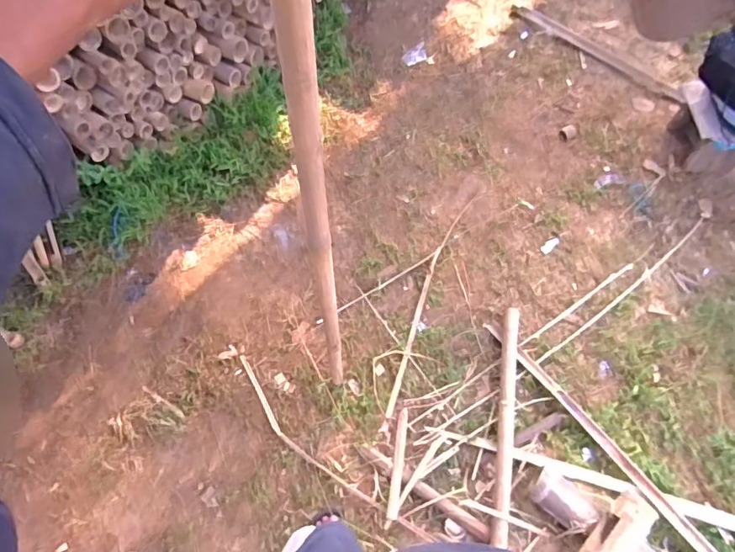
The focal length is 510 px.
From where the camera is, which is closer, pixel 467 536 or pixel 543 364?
pixel 467 536

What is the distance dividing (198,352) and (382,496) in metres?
0.737

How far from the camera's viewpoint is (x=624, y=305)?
1.765m

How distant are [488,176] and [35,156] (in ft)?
6.357

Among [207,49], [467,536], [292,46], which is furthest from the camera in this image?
[207,49]

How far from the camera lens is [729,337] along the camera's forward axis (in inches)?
68.44

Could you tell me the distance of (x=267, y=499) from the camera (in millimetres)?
1487

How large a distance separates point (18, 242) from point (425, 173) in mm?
1839

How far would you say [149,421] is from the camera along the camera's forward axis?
5.110ft

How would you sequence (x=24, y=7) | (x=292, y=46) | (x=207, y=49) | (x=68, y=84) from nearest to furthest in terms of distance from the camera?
(x=24, y=7) → (x=292, y=46) → (x=68, y=84) → (x=207, y=49)

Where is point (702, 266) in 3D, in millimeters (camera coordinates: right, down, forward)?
(1255, -36, 1919)

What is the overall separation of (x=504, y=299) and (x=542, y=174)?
625 millimetres

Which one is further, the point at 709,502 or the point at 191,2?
the point at 191,2

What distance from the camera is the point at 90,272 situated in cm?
179.2

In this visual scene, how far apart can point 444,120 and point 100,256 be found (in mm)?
1463

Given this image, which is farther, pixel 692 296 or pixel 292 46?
pixel 692 296

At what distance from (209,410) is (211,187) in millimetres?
851

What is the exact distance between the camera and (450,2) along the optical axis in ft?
8.288

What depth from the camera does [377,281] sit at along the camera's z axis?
70.46 inches

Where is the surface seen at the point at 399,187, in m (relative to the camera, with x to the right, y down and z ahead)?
(0.122, -0.343, 1.983)

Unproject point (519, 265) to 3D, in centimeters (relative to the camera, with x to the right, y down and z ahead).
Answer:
(54.3, -3.8, 183.4)

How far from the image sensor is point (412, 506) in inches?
57.80

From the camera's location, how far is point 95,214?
72.77 inches
